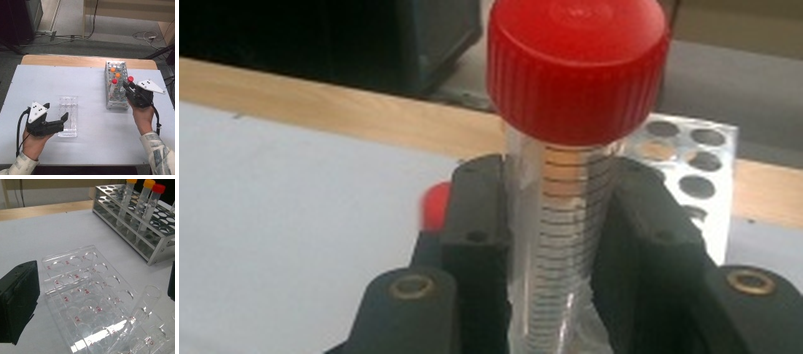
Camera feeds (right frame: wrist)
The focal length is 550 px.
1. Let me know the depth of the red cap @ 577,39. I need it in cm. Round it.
~5 cm.
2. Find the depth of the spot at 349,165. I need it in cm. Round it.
~40 cm.
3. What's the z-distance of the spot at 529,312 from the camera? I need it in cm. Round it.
~9 cm.
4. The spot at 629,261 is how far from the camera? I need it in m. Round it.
~0.08 m.
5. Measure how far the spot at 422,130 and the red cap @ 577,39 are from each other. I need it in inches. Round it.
~17 in.
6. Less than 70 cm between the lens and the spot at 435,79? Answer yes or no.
No.
